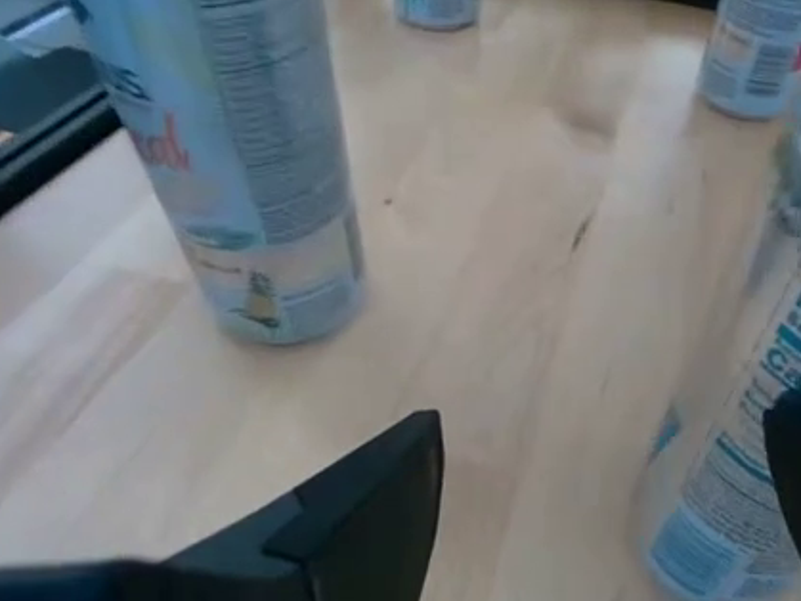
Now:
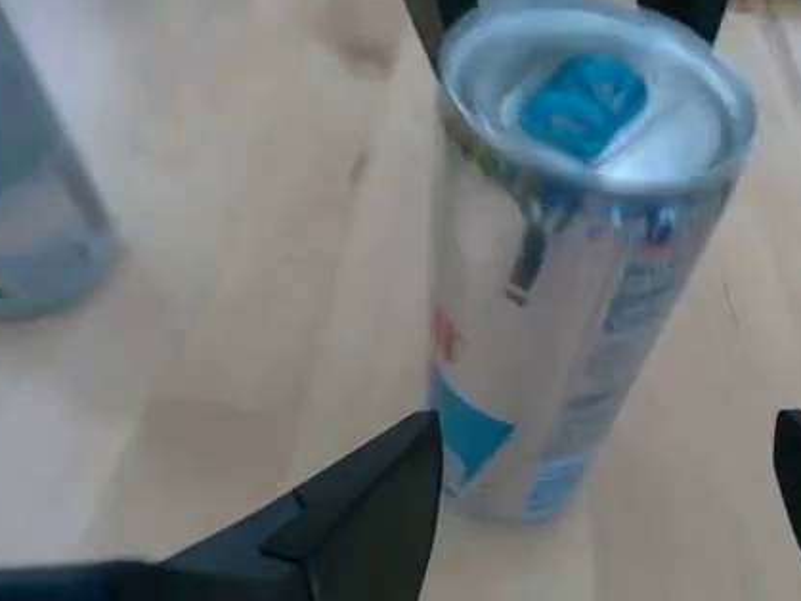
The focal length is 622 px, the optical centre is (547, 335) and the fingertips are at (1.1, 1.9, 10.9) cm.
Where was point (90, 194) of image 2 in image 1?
[357, 243]
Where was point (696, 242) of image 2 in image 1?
out of view
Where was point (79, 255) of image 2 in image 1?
[344, 297]
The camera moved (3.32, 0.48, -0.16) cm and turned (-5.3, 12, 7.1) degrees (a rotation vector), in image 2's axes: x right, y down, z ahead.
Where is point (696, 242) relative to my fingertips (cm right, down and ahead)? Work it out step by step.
Match in image 1: out of view, so can't triangulate
Estimated depth ~ 10.7 cm
Right of the camera = (x - centre x) * depth / focal length = (696 - 547) * 10.7 / 622 = 2.6 cm
Down from the camera = (y - centre y) * depth / focal length = (242 - 335) * 10.7 / 622 = -1.6 cm
Offset = (right, down, depth) - fingertips = (2.6, -1.6, 10.7) - (1.1, 1.9, 10.9) = (1.5, -3.5, -0.2) cm
Would the fingertips close on that exact spot? no
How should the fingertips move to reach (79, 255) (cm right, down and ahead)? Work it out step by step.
Match in image 1: (344, 297)
Lens distortion: small
Without the rotation = (344, 297) rotated by (5.3, -12, -7.1) degrees = (177, 269)
Shift in x = 177 - 79 = 98 px
Pixels from centre = 177 - 547 = -370 px
Depth = (focal length * move right - pixels from centre * move ahead) / shift = (622 * 3.32 - (-370) * (-0.16)) / 98 = (2065.04 - 59.2) / 98 = 2005.84 / 98 = 20.5 cm
Right of the camera ~ -15.6 cm
Down from the camera ~ -2.7 cm
Offset = (right, down, depth) - fingertips = (-15.6, -2.7, 20.5) - (1.1, 1.9, 10.9) = (-16.7, -4.6, 9.6) cm
Would the fingertips close on that exact spot? no
